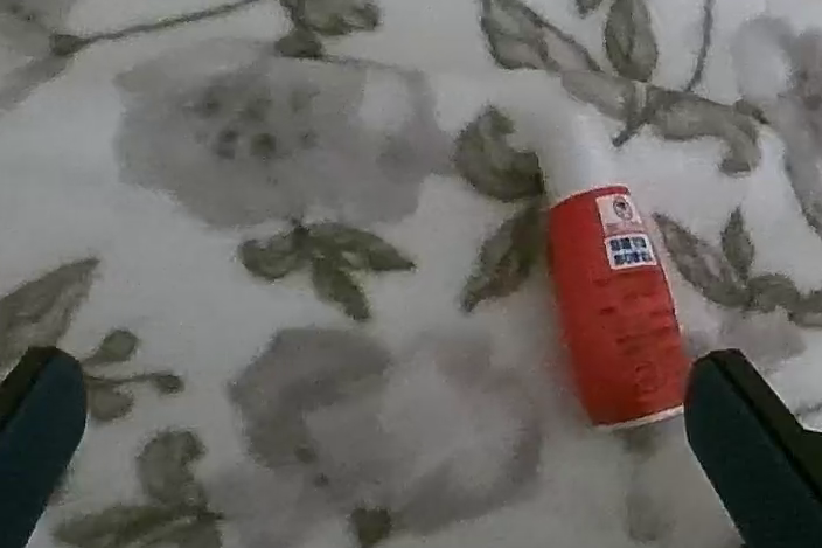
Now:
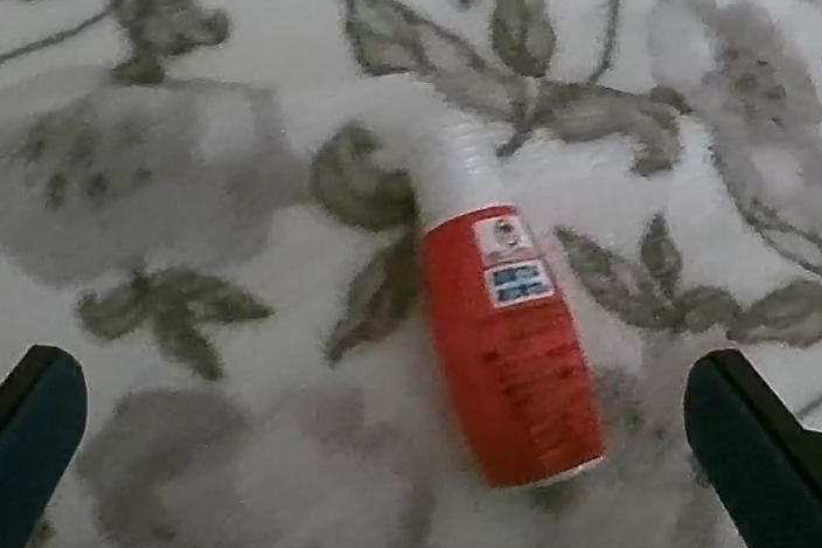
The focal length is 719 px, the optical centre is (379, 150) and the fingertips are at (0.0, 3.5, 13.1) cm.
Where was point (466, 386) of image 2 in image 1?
[582, 336]
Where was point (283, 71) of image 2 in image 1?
[428, 58]
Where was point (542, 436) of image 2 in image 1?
[644, 382]
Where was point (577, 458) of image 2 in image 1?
[669, 403]
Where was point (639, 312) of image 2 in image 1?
[717, 291]
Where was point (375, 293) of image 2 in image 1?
[504, 255]
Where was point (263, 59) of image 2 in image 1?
[410, 45]
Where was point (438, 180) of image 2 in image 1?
[564, 161]
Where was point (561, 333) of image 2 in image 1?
[661, 298]
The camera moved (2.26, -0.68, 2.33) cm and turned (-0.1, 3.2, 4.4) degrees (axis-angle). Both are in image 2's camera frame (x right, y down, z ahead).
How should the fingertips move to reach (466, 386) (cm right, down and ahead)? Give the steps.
Match in image 1: (582, 336)
Lens distortion: too large to triangulate
Depth by eye ≈ 12.5 cm
Right of the camera ≈ 1.6 cm
Down from the camera ≈ 4.3 cm
Offset = (right, down, depth) − fingertips = (1.6, 4.3, 12.5) − (0.0, 3.5, 13.1) = (1.6, 0.8, -0.6) cm
If I closed now, would that point be between the fingertips? yes
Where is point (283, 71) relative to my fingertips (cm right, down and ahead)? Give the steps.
Match in image 1: (428, 58)
Lens distortion: small
With the camera's turn undone = (428, 58) rotated by (0.1, -3.2, -4.4) degrees = (381, 55)
Parallax in x = 381 − 283 = 98 px
Pixels from centre = 381 − 379 = 2 px
Depth = (focal length × move right − pixels from centre × move ahead) ÷ parallax = (719 × 2.26 − 2 × 2.33) ÷ 98 = (1624.94 − 4.66) ÷ 98 = 1620.28 ÷ 98 = 16.5 cm
Right of the camera = (x − centre x) × depth ÷ focal length = (283 − 379) × 16.5 ÷ 719 = -2.2 cm
Down from the camera = (y − centre y) × depth ÷ focal length = (71 − 150) × 16.5 ÷ 719 = -1.8 cm
Offset = (right, down, depth) − fingertips = (-2.2, -1.8, 16.5) − (0.0, 3.5, 13.1) = (-2.2, -5.3, 3.4) cm
If I closed now, would that point be between the fingertips? no
